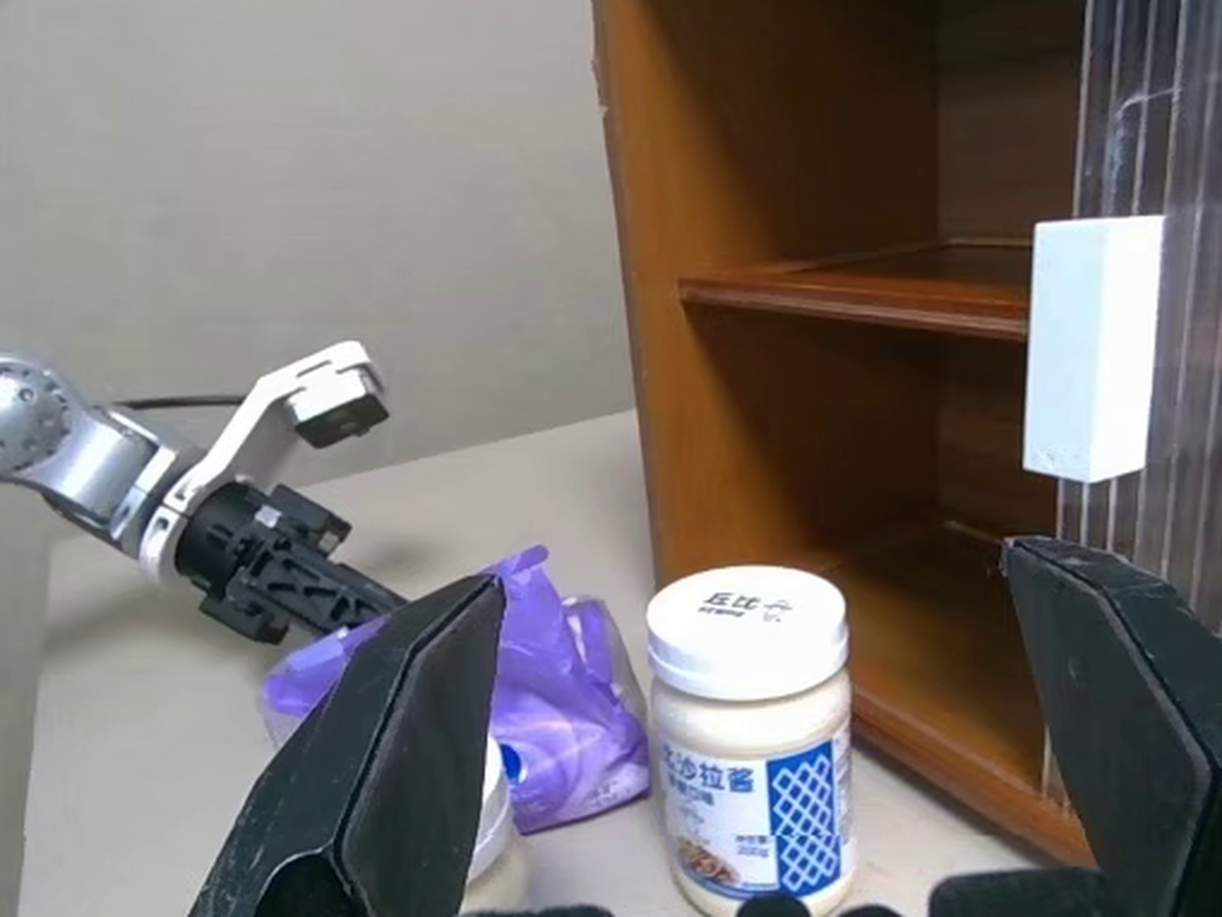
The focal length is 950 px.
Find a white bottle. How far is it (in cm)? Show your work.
Location: (747, 639)
Opposite edges: (654, 747), (849, 741)
Span in the image = sqrt((849 - 654)^2 + (747 - 741)^2) = 195 px
Physical span: about 5.3 cm
Depth = focal length * physical span / span in the image = 950 * 5.3 / 195 = 25.8 cm
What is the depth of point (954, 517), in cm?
49.4
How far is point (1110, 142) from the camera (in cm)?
21.3
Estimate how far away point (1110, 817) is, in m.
0.082
